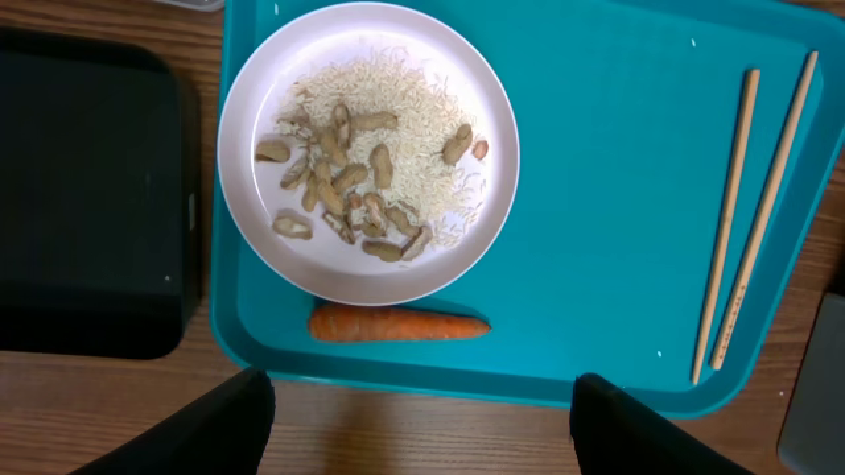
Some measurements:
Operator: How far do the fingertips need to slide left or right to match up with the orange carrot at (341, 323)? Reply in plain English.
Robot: The off-center distance of the orange carrot at (341, 323) from the gripper centerline is 2.2 in left.
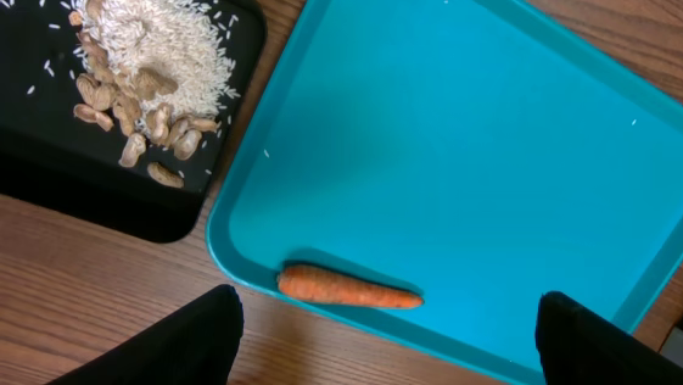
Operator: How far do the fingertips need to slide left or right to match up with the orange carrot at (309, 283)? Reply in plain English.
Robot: The off-center distance of the orange carrot at (309, 283) from the gripper centerline is 2.6 in left.
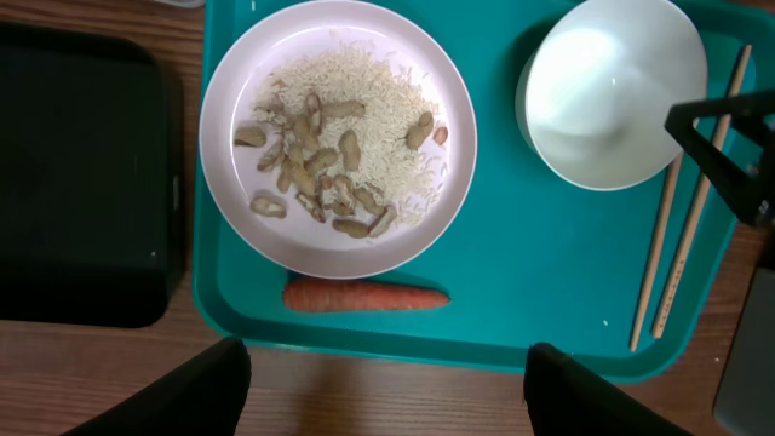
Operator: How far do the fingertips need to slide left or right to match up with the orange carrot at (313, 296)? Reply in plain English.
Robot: The off-center distance of the orange carrot at (313, 296) from the gripper centerline is 2.1 in left.
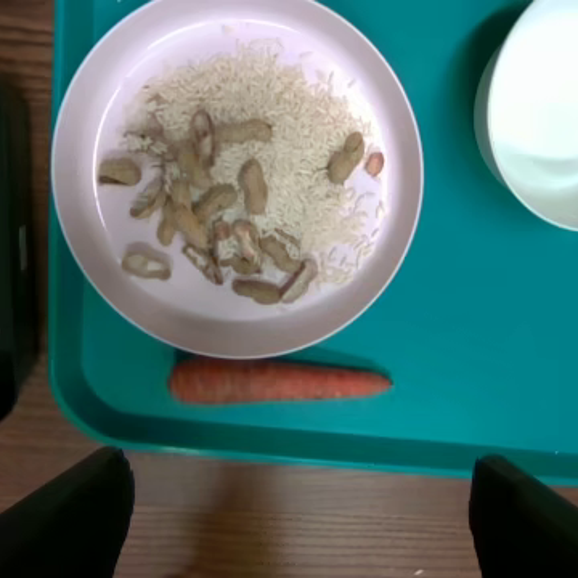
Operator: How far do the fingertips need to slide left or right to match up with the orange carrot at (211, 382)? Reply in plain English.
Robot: The off-center distance of the orange carrot at (211, 382) from the gripper centerline is 2.0 in left.
